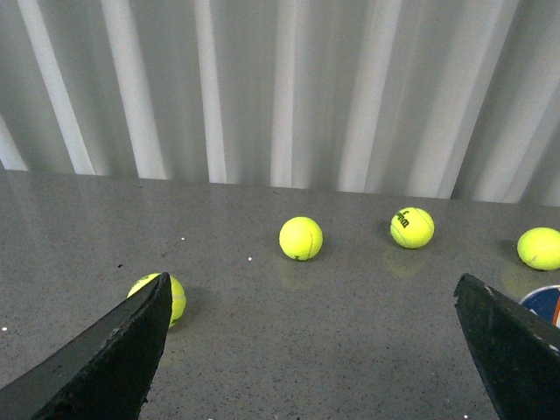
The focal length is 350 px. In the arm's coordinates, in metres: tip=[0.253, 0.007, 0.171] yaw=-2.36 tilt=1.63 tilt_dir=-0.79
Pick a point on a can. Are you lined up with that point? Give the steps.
Can: at (543, 299)
Spot straight below the gripper: below the image
Gap right in the image ≈ 0.255 m
Gap up in the image ≈ 0.184 m
Image right, in the arm's axes = (cos(yaw), sin(yaw)) = (cos(-2.36), sin(-2.36)) = (-0.710, -0.704)
Image up, in the arm's axes = (-sin(yaw), cos(yaw)) = (0.704, -0.710)
Move = gap right * image right + gap up * image up = 0.255 * (-0.710, -0.704) + 0.184 * (0.704, -0.710) = (-0.052, -0.310) m
Goal = tip + move = (0.253, 0.007) + (-0.052, -0.310) = (0.201, -0.303) m
Length of the move = sqrt((-0.052)^2 + (-0.310)^2) = 0.314 m
Lined up (within 0.02 m)? 0.314 >= 0.02, so no
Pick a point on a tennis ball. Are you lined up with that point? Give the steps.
Tennis ball: at (300, 232)
Spot straight below the gripper: below the image
Gap right in the image ≈ 0.029 m
Gap up in the image ≈ 0.376 m
Image right, in the arm's axes = (cos(yaw), sin(yaw)) = (cos(-2.36), sin(-2.36)) = (-0.710, -0.704)
Image up, in the arm's axes = (-sin(yaw), cos(yaw)) = (0.704, -0.710)
Move = gap right * image right + gap up * image up = 0.029 * (-0.710, -0.704) + 0.376 * (0.704, -0.710) = (0.244, -0.287) m
Goal = tip + move = (0.253, 0.007) + (0.244, -0.287) = (0.497, -0.280) m
Length of the move = sqrt(0.244^2 + (-0.287)^2) = 0.377 m
Lined up (within 0.02 m)? 0.377 >= 0.02, so no
